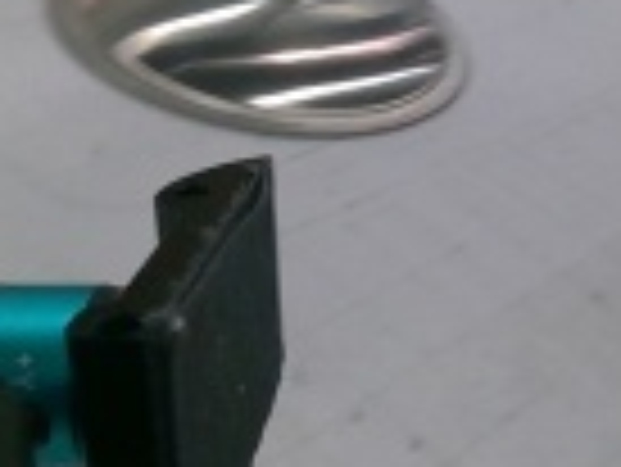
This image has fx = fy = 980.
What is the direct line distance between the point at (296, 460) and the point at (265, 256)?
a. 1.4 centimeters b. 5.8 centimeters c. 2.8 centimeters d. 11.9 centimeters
d. 11.9 centimeters
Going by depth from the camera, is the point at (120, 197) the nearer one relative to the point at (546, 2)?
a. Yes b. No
a. Yes
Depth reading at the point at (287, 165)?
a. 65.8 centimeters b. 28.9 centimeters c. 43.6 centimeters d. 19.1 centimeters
b. 28.9 centimeters
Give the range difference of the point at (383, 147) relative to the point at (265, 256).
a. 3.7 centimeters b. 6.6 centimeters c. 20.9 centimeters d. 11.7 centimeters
c. 20.9 centimeters
